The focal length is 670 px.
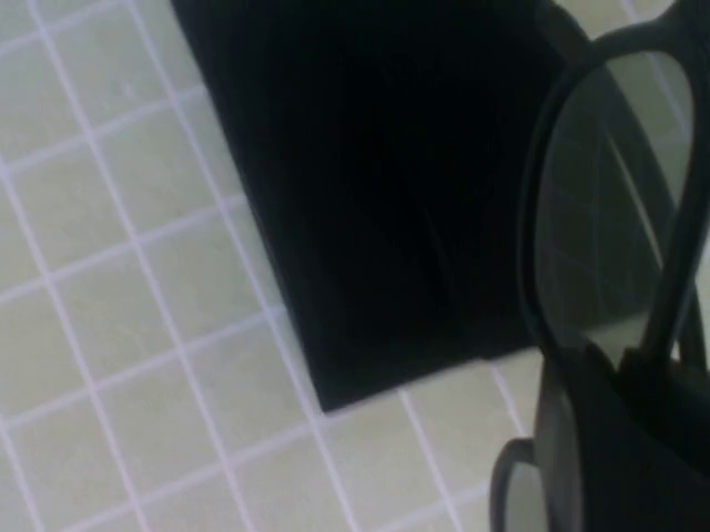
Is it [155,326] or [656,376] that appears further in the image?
[155,326]

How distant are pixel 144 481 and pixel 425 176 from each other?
0.175 meters

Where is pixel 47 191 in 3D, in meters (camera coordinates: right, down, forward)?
(-0.133, -0.039, 0.296)

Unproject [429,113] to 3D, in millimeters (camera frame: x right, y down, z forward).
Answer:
(33, -72, 289)

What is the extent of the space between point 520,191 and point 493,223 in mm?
18

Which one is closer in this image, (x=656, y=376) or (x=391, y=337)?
(x=656, y=376)

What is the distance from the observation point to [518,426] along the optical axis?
29.0cm

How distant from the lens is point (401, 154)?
28.7 centimetres

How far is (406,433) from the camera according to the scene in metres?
0.289

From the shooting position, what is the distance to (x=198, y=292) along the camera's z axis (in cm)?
29.2

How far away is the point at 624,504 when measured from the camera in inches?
2.74

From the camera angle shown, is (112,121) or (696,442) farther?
(112,121)

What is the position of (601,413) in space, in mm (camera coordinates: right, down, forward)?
(34, 18, 92)

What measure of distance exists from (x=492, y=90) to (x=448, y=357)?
116 millimetres

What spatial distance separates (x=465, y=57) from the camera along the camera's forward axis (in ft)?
0.955

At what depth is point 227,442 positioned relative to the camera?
0.943 ft

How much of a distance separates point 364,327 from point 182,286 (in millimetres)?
81

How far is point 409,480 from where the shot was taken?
0.943ft

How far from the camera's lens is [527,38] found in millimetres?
293

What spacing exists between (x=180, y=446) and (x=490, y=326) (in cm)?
14.1

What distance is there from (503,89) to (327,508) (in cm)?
19.4
